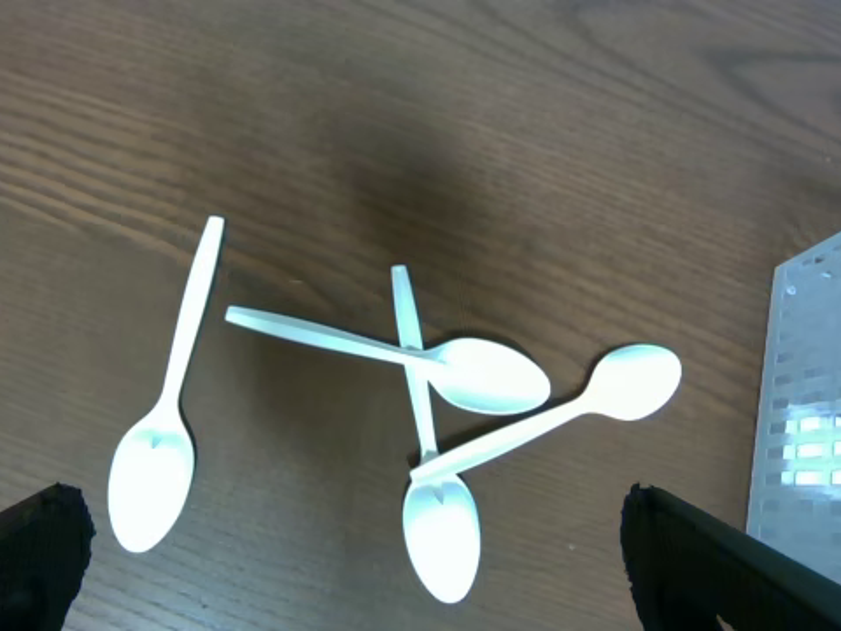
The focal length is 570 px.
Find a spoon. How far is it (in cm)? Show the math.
Location: (153, 461)
Edges: (131, 551), (215, 218)
Apparent span = sqrt((215 - 131)^2 + (551 - 218)^2) = 343 px
Actual span ≈ 17.1 cm
Distance = focal length * actual span / apparent span = 570 * 17.1 / 343 = 28.4 cm
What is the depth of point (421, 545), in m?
0.270
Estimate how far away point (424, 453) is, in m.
0.285
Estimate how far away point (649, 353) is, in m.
0.312
